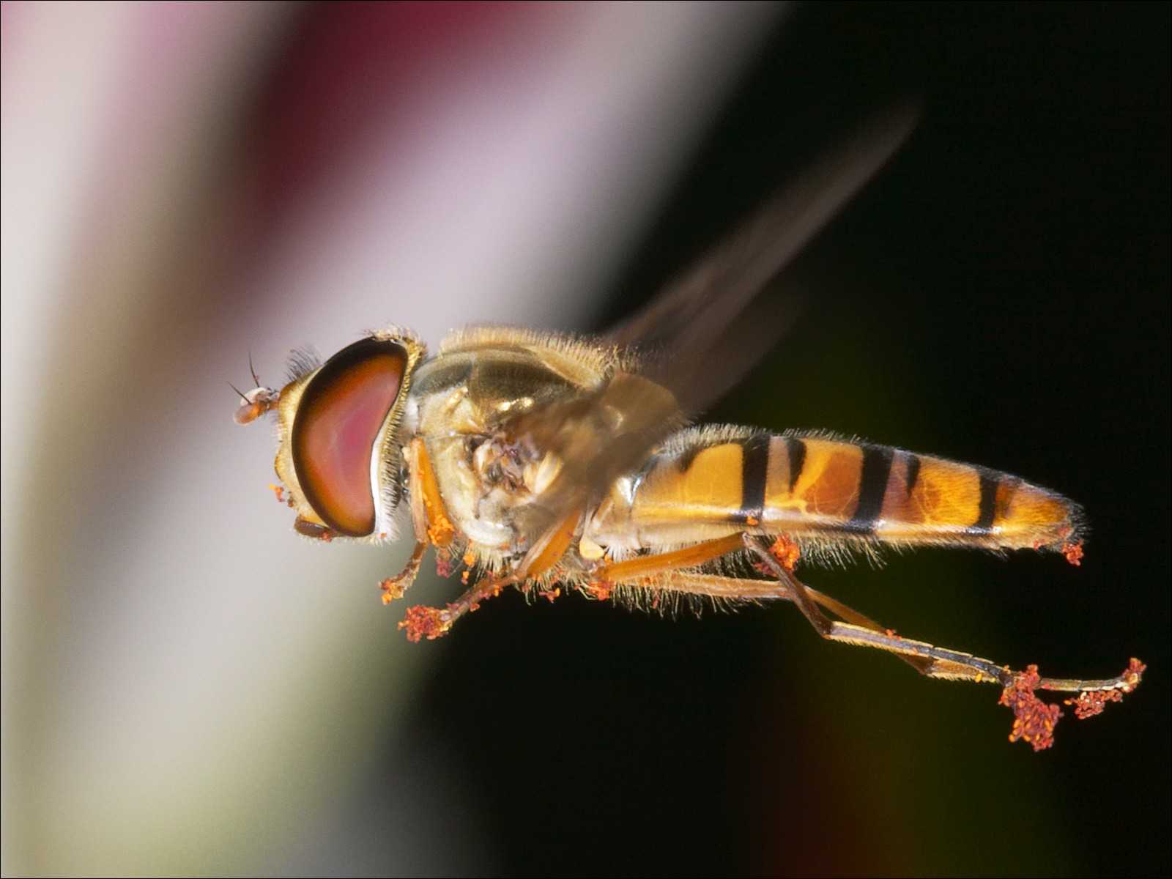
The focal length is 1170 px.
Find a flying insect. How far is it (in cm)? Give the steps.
Position in the image: (644, 466)
Edges: (243, 403), (1080, 516)
Size in the image = sqrt((1080 - 243)^2 + (516 - 403)^2) = 845 px
True size: about 1.0 cm
Distance = focal length * true size / size in the image = 1170 * 1.0 / 845 = 1.4 cm
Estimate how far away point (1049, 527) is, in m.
0.014
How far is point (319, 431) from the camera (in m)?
0.014
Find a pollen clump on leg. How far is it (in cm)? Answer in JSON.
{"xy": [1030, 710], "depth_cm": 1.4}
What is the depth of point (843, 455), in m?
0.015
